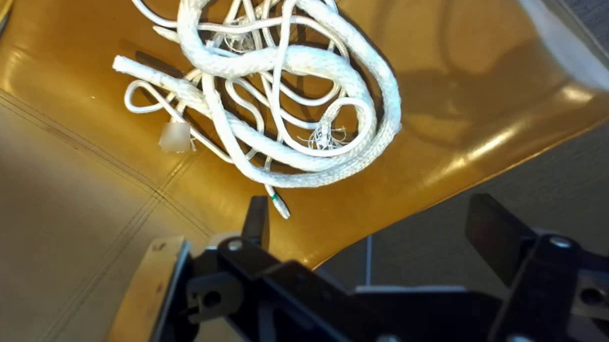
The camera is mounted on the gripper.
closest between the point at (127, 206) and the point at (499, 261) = The point at (499, 261).
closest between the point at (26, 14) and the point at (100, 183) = The point at (26, 14).
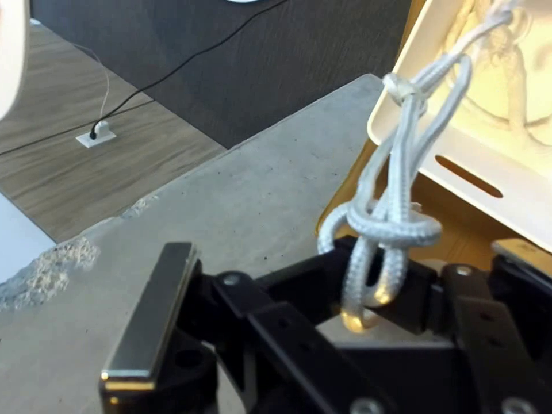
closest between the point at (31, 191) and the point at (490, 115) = The point at (490, 115).
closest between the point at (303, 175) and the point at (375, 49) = The point at (303, 175).
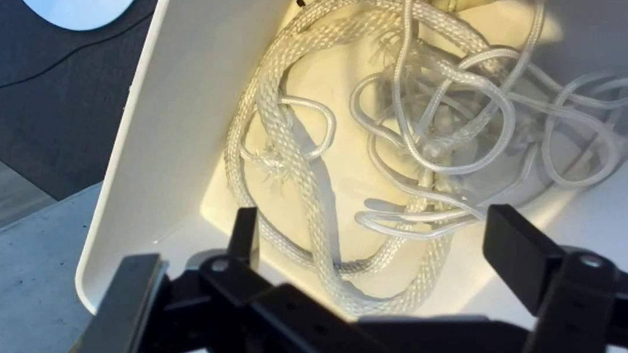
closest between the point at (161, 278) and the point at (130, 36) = The point at (161, 278).
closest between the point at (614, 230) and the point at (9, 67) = The point at (614, 230).
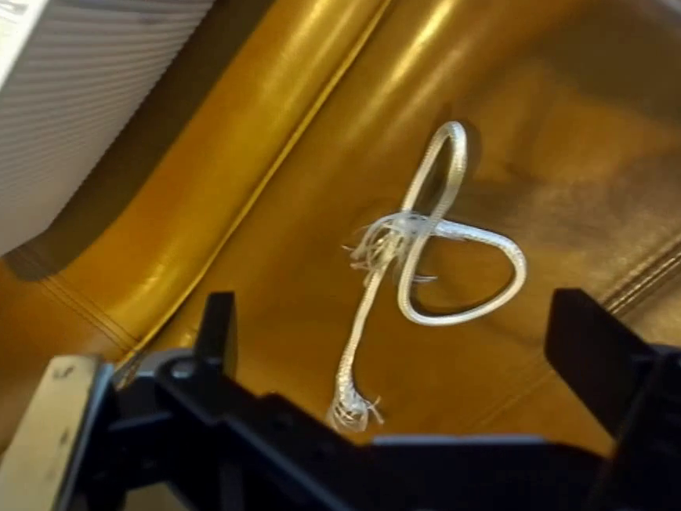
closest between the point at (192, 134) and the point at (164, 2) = The point at (164, 2).
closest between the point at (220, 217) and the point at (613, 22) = The point at (613, 22).
